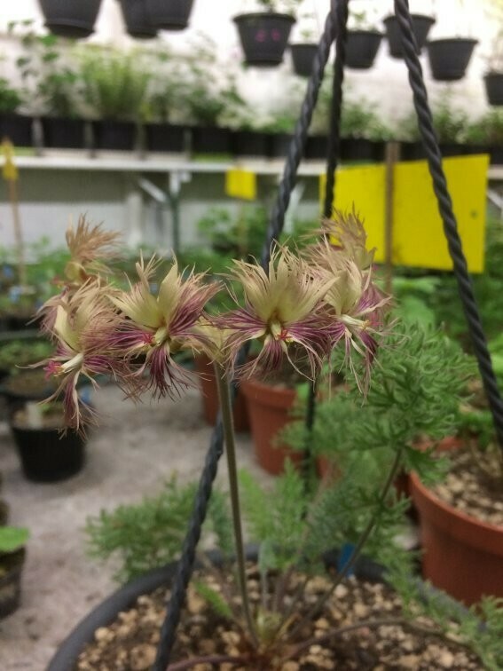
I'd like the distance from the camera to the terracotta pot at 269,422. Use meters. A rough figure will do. 1.13 meters
